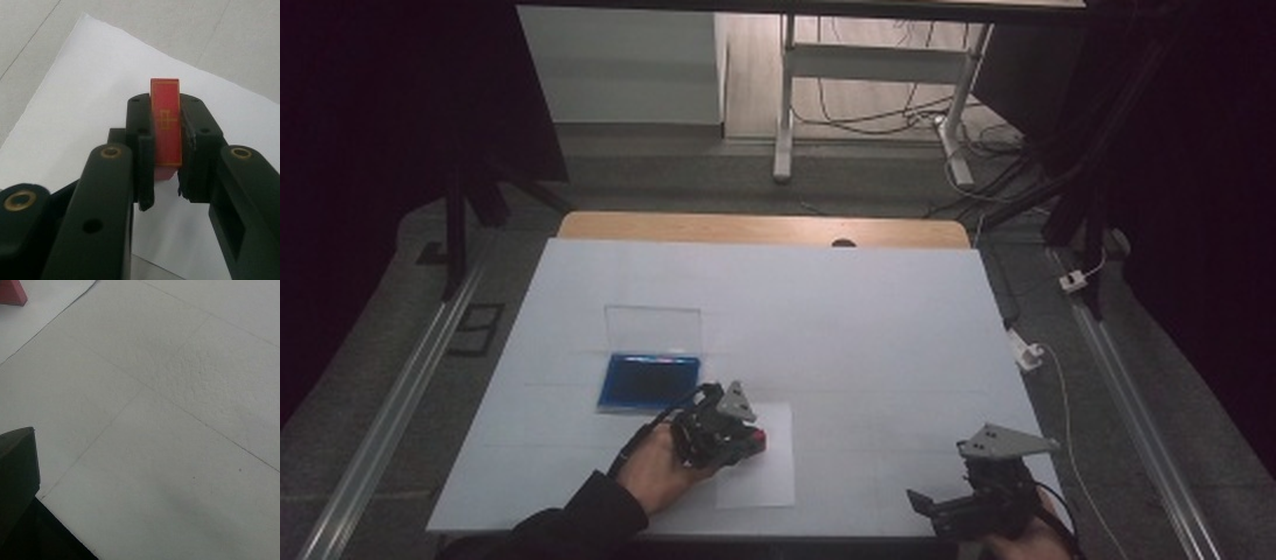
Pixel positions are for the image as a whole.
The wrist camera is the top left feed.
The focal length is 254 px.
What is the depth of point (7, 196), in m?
0.065
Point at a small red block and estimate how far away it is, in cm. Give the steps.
Position in the image: (166, 124)
Edges: (164, 78), (167, 165)
Apparent span = sqrt((167 - 164)**2 + (165 - 78)**2) = 87 px
Real span ~ 3.7 cm
Depth = focal length * real span / apparent span = 254 * 3.7 / 87 = 10.8 cm
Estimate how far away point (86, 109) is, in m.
0.133
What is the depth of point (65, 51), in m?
0.142
